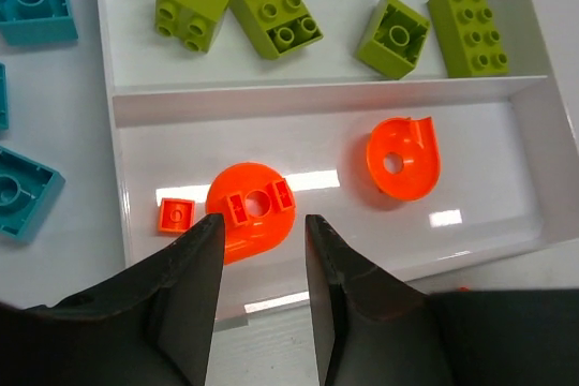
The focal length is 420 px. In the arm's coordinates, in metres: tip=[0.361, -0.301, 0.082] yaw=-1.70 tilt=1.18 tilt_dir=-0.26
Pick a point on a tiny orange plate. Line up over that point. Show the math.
Tiny orange plate: at (174, 216)
Where the gripper would land: (238, 242)
Offset right in the picture ≈ -0.031 m
Offset up in the picture ≈ 0.012 m
Picture right, in the arm's axes = (cos(yaw), sin(yaw)) = (cos(-1.70), sin(-1.70)) = (-0.129, -0.992)
Picture up, in the arm's axes = (-sin(yaw), cos(yaw)) = (0.992, -0.129)
Move = offset right × picture right + offset up × picture up = -0.031 × (-0.129, -0.992) + 0.012 × (0.992, -0.129) = (0.016, 0.029) m
Target = tip + move = (0.361, -0.301) + (0.016, 0.029) = (0.377, -0.272) m
Length of the move = √(0.016² + 0.029²) = 0.033 m
Already lined up (within 0.02 m)? 0.033 ≥ 0.02, so no
